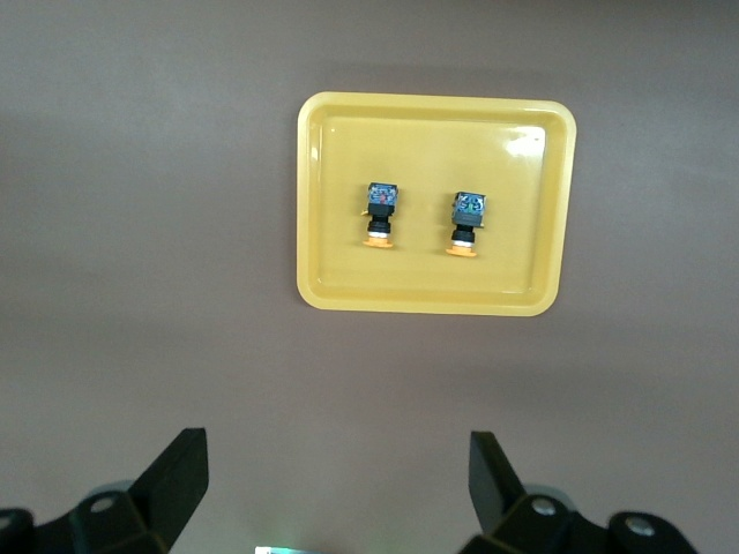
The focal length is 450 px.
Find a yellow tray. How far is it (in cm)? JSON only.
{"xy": [336, 208], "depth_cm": 57.6}
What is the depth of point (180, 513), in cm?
12.9
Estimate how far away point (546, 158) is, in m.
0.56
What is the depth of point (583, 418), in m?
0.63
